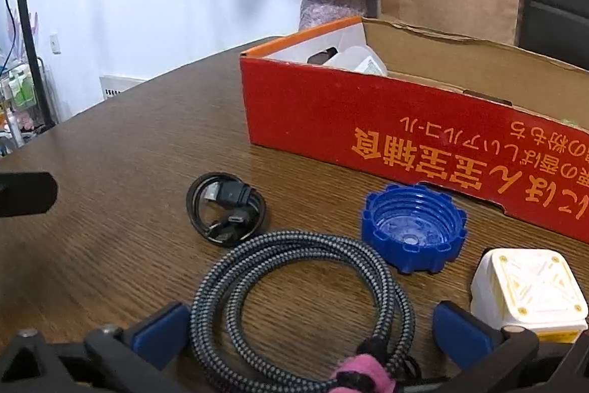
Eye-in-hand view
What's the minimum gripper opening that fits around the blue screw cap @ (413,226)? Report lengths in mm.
54
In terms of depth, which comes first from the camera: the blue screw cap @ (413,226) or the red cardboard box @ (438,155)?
blue screw cap
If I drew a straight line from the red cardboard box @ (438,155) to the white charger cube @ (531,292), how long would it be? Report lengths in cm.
11.1
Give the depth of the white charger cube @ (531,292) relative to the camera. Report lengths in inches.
5.0
